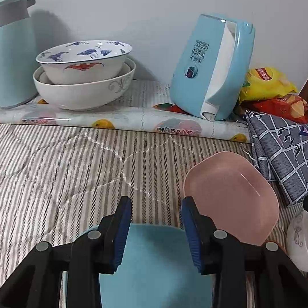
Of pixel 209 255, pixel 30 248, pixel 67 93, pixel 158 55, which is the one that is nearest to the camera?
pixel 209 255

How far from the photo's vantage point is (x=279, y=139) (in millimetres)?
275

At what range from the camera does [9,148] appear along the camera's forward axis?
8.94 inches

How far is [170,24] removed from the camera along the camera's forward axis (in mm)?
316

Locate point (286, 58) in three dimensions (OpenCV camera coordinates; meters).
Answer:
(0.391, -0.287, 0.355)

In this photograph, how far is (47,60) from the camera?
0.254m

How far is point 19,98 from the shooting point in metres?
0.276

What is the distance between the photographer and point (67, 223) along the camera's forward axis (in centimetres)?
18.3

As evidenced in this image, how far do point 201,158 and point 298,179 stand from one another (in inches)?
6.85

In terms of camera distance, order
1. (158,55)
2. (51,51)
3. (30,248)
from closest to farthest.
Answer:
(30,248) < (51,51) < (158,55)

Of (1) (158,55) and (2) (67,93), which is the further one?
(1) (158,55)

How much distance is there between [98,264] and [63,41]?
0.443m

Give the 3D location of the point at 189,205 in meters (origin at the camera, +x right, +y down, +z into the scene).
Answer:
(0.022, 0.033, 0.106)

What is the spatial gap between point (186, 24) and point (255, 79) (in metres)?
0.207

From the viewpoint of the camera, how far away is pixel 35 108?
269 mm

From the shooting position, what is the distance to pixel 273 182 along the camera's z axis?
0.277m

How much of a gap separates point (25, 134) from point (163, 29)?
13.94 inches

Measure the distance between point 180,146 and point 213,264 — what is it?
0.236 meters

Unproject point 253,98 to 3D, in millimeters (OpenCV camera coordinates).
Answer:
(226, -129, 344)

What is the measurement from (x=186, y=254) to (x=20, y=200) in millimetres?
220

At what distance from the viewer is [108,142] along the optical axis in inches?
10.65

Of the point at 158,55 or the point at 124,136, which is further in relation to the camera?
the point at 158,55

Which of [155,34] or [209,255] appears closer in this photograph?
[209,255]
